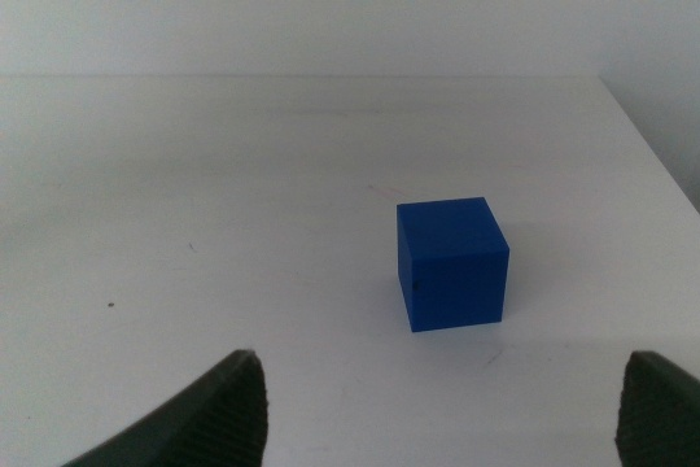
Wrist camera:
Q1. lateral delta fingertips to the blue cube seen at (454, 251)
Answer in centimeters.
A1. Right by 1.4 cm.

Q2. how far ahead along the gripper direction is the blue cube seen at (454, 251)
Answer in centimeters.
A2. 16.8 cm.

